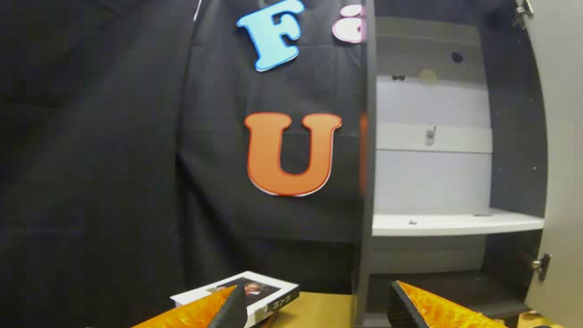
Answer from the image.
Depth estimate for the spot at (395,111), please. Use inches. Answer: about 26.3 inches
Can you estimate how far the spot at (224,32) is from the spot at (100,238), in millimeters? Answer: about 902 millimeters
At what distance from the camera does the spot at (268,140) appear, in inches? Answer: about 34.7 inches
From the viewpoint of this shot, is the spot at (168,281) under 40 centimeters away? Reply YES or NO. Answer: NO
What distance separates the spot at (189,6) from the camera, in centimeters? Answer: about 92.1 centimeters
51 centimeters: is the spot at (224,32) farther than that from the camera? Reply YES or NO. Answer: YES
